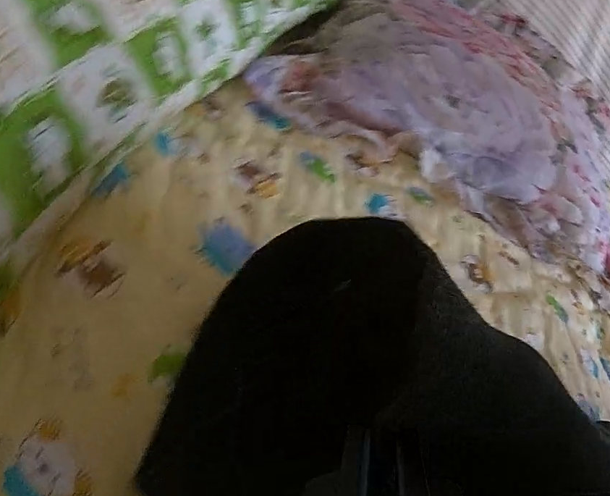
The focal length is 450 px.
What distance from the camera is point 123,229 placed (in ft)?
0.649

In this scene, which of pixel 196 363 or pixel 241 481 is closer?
pixel 241 481

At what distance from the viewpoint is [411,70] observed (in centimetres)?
36.0

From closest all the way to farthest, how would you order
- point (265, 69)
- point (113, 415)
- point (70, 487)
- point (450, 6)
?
point (70, 487)
point (113, 415)
point (265, 69)
point (450, 6)

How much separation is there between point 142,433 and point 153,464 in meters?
0.016

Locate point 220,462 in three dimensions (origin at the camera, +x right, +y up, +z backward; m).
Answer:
(-0.028, -0.063, -0.122)

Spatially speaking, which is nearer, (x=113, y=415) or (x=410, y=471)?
(x=410, y=471)

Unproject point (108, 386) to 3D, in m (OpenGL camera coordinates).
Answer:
(-0.073, -0.046, -0.147)

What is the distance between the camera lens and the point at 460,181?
0.371 meters

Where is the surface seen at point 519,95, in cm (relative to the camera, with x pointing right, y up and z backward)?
(20.3, 16.0, -39.2)

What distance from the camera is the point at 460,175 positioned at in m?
0.376

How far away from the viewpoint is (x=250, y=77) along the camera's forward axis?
0.321 m

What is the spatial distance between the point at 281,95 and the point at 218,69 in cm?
8.1

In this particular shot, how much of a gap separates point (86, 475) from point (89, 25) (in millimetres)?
163

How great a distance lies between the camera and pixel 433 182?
34.7 cm

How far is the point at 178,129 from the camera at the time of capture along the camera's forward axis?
0.265 metres

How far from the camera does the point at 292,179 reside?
279mm

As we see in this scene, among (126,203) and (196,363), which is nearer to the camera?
(196,363)

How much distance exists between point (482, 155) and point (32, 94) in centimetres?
35.7

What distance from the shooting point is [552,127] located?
40.3 centimetres

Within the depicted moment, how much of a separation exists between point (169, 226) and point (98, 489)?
126 millimetres

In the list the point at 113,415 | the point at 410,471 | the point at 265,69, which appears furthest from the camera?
the point at 265,69

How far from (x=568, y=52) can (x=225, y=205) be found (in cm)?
50.3
